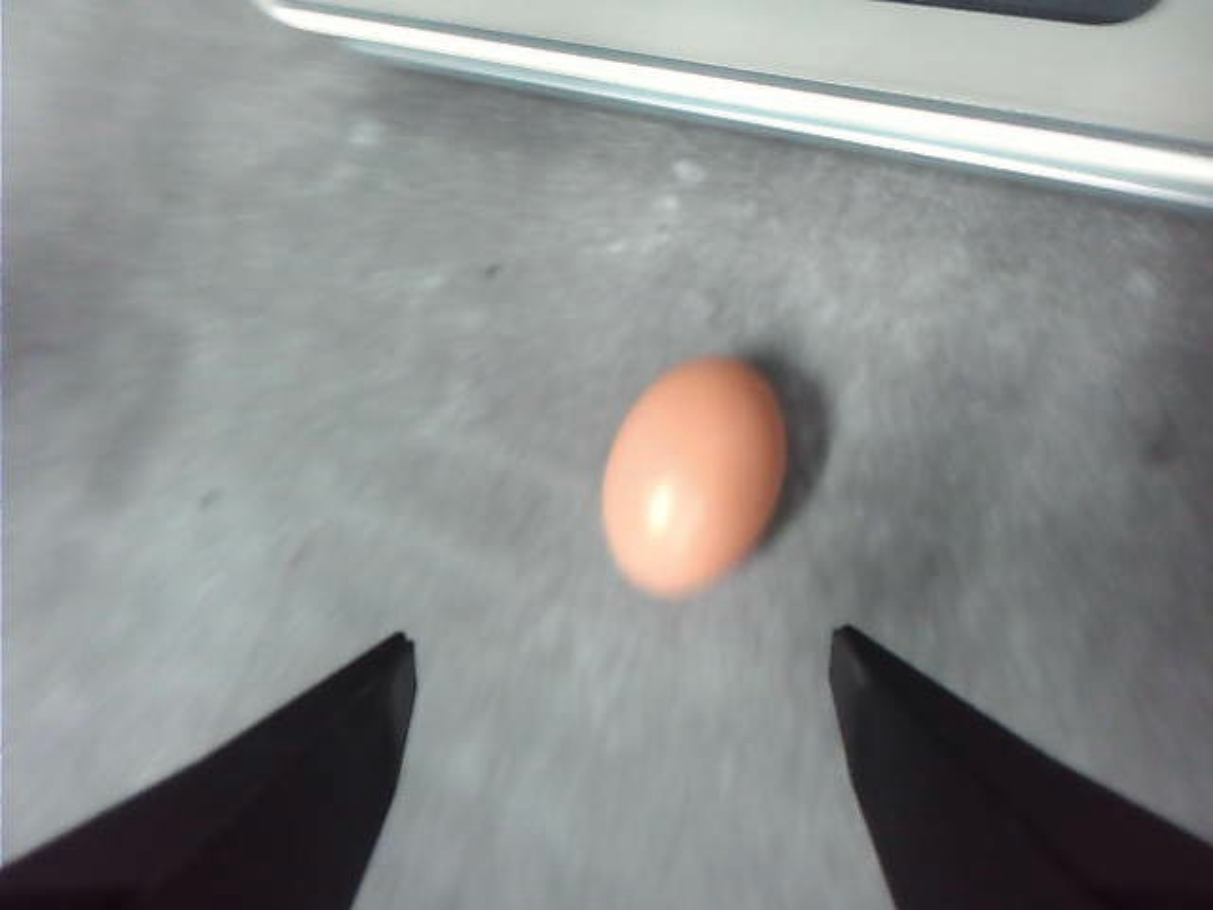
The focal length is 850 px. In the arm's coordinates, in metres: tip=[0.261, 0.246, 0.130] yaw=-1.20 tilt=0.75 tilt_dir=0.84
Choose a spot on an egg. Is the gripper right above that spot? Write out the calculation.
Egg: at (696, 465)
Where the gripper would land: (784, 677)
Error right in the picture ≈ -0.009 m
Error up in the picture ≈ 0.046 m
Picture right, in the arm's axes = (cos(yaw), sin(yaw)) = (cos(-1.20), sin(-1.20)) = (0.362, -0.932)
Picture up, in the arm's axes = (-sin(yaw), cos(yaw)) = (0.932, 0.362)
Move = error right × picture right + error up × picture up = -0.009 × (0.362, -0.932) + 0.046 × (0.932, 0.362) = (0.040, 0.025) m
Target = tip + move = (0.261, 0.246) + (0.040, 0.025) = (0.301, 0.271) m
Distance to move = √(0.040² + 0.025²) = 0.047 m
Lined up (within 0.02 m)? 0.047 ≥ 0.02, so no
